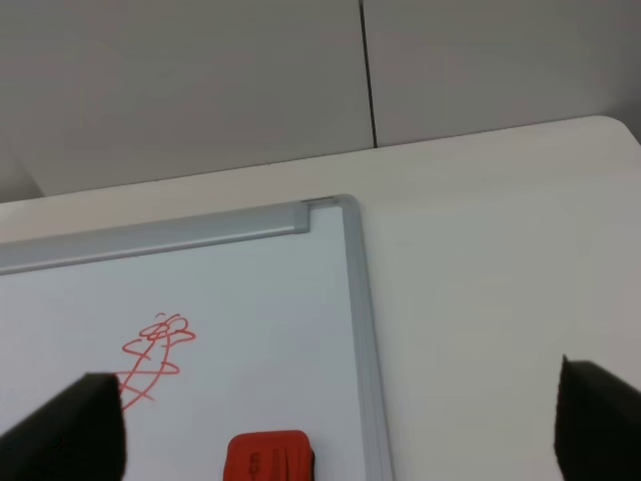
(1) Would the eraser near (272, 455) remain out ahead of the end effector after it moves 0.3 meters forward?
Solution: Nope.
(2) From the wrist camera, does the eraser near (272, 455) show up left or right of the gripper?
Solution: left
